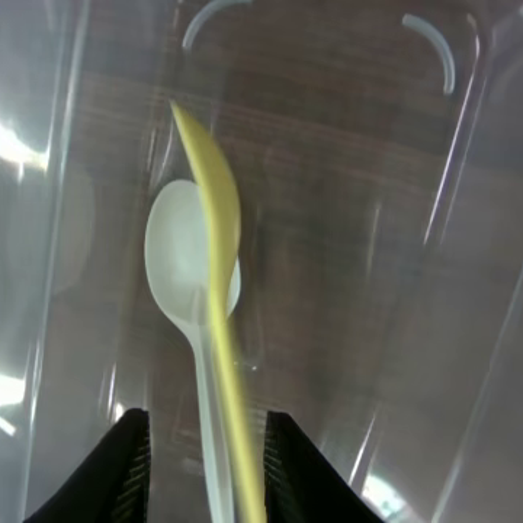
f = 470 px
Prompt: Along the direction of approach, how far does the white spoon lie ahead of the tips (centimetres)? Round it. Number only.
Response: 10

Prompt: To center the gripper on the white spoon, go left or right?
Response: left

